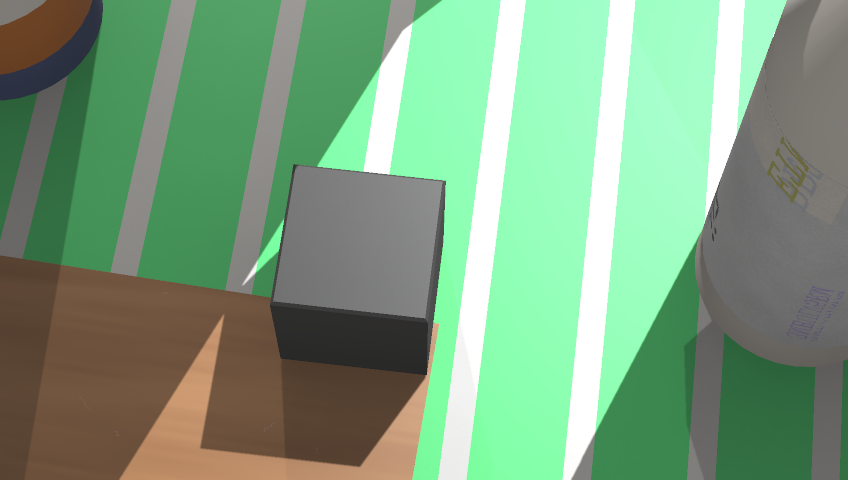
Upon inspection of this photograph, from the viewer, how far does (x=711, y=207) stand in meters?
0.466

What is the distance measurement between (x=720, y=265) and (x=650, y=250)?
36mm

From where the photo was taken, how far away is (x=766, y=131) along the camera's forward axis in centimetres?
39.6

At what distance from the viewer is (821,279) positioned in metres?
0.424

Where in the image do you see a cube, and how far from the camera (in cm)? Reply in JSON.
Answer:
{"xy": [359, 269], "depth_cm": 44.4}

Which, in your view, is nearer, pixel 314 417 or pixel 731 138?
pixel 314 417

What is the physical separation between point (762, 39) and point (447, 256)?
121 millimetres

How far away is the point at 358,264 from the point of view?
0.445m

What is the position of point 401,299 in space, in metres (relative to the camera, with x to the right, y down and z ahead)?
(-0.006, 0.015, 0.440)

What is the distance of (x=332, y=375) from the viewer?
1.560ft

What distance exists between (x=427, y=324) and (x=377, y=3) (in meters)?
0.129

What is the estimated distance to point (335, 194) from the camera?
17.83 inches

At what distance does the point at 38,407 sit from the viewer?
1.546 feet

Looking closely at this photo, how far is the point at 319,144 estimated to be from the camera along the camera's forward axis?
0.506 m

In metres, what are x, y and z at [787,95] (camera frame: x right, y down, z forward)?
(0.080, -0.032, 0.377)

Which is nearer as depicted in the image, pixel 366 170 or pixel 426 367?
pixel 426 367

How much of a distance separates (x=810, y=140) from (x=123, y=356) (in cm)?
20.5

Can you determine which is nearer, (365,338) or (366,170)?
(365,338)
